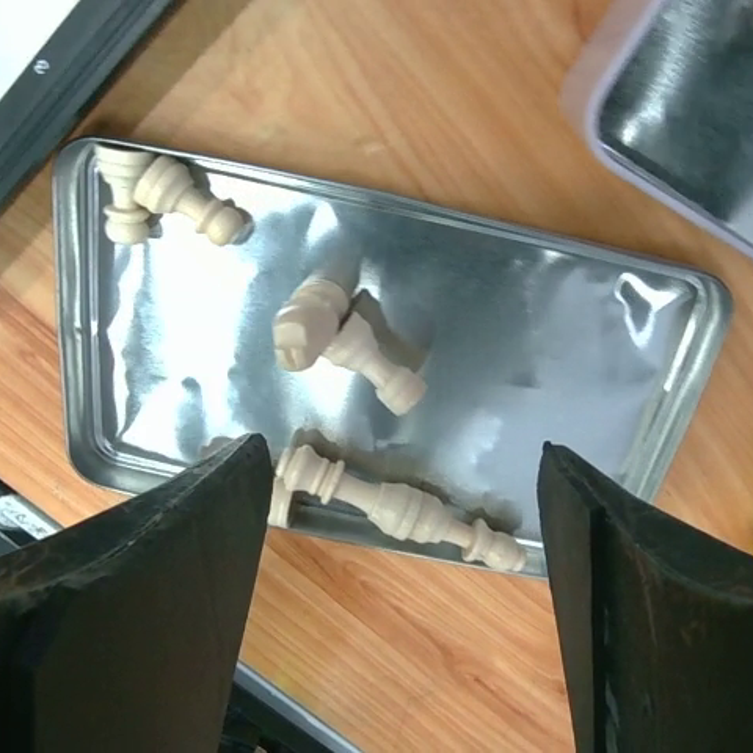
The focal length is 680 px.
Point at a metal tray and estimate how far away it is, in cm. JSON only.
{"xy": [565, 330], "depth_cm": 20.6}
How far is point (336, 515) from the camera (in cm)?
23.7
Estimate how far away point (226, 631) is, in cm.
11.7
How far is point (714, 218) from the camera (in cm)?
18.4
